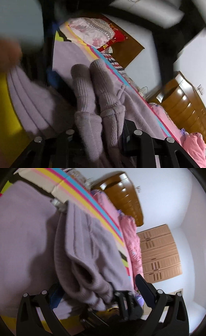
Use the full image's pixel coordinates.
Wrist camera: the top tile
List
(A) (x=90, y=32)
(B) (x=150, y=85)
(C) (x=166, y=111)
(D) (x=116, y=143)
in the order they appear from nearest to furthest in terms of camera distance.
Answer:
1. (D) (x=116, y=143)
2. (A) (x=90, y=32)
3. (C) (x=166, y=111)
4. (B) (x=150, y=85)

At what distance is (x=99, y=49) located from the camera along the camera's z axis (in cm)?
126.4

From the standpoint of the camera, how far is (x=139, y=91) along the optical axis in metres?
1.384

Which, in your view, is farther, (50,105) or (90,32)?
(90,32)

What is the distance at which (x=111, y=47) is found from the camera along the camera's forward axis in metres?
1.636

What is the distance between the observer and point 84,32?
3.736ft

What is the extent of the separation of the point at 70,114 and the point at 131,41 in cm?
162.2

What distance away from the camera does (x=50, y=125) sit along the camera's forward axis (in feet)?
0.340

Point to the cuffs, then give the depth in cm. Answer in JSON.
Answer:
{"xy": [97, 92], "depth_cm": 10.2}

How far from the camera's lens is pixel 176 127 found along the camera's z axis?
1180mm

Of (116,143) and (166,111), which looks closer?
(116,143)

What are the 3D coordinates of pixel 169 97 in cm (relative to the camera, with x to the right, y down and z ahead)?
(94.1, 18.4, 130.0)

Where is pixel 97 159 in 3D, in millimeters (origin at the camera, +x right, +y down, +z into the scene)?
(-5, 61, 72)

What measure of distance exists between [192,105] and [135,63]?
1146 millimetres

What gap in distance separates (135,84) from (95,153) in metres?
1.630

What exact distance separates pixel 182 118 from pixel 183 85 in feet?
1.613

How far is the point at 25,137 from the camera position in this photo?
0.078 m

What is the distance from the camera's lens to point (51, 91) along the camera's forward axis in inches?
5.03
